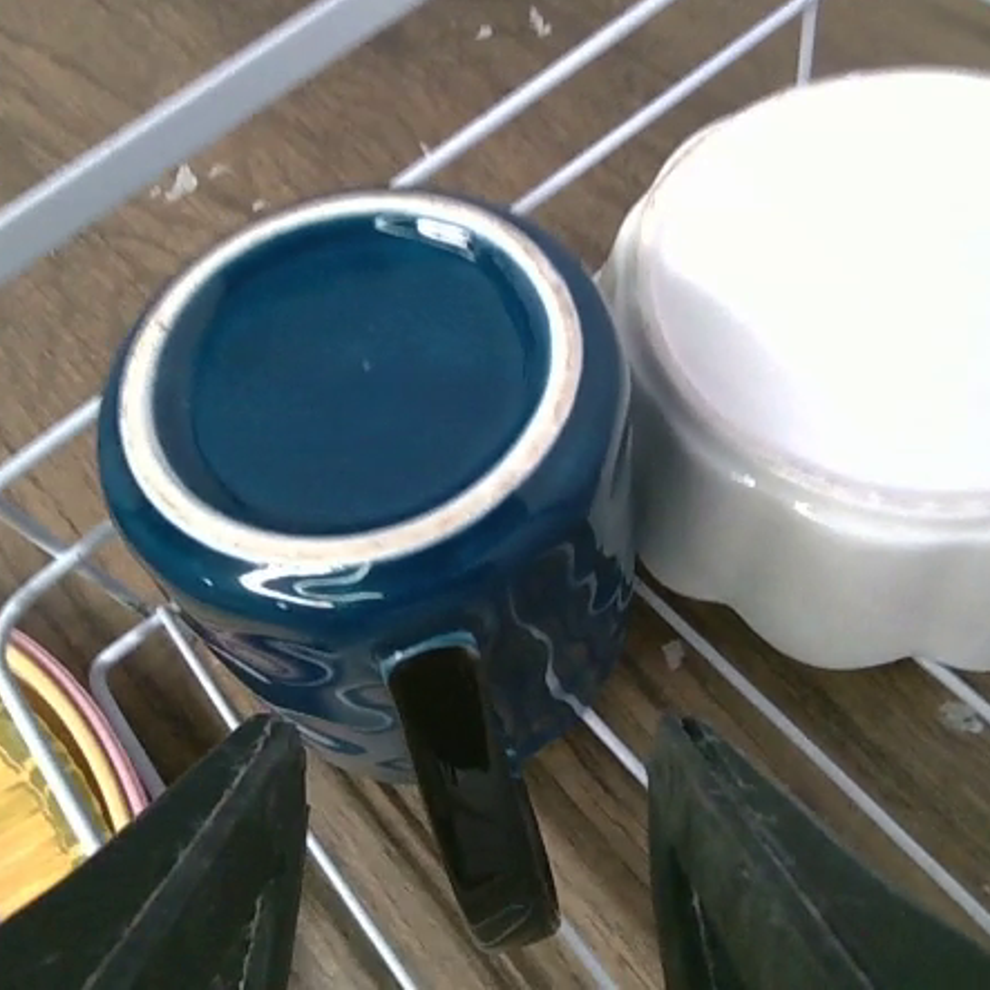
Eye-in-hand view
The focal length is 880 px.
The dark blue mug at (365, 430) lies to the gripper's left.
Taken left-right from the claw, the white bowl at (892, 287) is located 8.2 cm right.
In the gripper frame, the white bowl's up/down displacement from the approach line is 2.9 cm up.
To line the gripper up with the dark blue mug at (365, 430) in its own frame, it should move 1.6 cm left and 2.1 cm up.
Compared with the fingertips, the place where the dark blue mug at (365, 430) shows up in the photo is higher.
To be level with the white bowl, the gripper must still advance 9.9 cm.
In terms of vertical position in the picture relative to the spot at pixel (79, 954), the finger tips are further up.
